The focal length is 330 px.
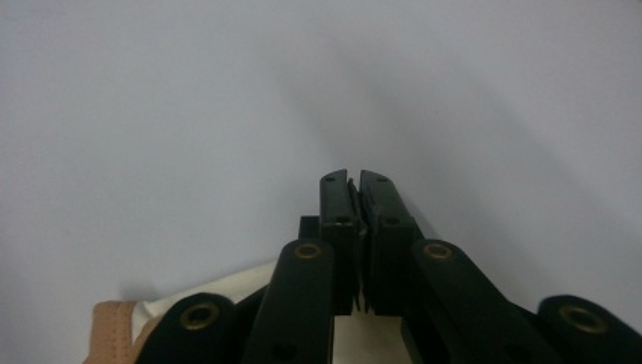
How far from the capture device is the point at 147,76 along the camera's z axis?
5.47 inches

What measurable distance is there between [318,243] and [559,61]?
0.447 ft

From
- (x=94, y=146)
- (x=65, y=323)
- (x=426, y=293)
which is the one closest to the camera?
(x=426, y=293)

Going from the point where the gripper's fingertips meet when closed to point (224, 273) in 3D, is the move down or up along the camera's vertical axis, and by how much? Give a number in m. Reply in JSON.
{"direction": "down", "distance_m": 0.023}

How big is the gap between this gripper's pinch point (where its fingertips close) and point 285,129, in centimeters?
3.9

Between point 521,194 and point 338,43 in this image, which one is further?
point 338,43

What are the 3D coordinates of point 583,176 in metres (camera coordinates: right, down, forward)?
(0.097, -0.002, 0.120)

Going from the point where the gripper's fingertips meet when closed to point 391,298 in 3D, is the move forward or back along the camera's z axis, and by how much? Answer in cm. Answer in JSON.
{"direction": "back", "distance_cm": 3.3}

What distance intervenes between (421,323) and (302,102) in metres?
0.094

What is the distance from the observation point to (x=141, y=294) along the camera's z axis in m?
0.108

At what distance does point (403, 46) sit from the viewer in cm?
14.3

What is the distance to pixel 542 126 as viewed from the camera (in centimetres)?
12.8

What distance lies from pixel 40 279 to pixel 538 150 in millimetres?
184

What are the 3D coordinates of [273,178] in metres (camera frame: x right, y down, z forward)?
(-0.017, -0.001, 0.122)

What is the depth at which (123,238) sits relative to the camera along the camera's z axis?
115 millimetres

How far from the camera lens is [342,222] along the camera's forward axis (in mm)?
80

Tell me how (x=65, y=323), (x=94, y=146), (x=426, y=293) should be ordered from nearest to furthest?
(x=426, y=293) < (x=65, y=323) < (x=94, y=146)

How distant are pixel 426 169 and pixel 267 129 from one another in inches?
2.46

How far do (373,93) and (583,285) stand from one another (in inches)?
3.91

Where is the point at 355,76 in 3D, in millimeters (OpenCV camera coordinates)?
(14, -44, 137)

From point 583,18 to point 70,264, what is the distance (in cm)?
23.0

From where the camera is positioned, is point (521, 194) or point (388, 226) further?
point (521, 194)

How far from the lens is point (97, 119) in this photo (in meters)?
0.132

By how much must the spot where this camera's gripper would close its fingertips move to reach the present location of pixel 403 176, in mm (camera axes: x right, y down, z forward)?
(22, -8, 9)

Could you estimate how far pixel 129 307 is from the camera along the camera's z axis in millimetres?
106

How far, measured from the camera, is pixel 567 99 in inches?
5.19
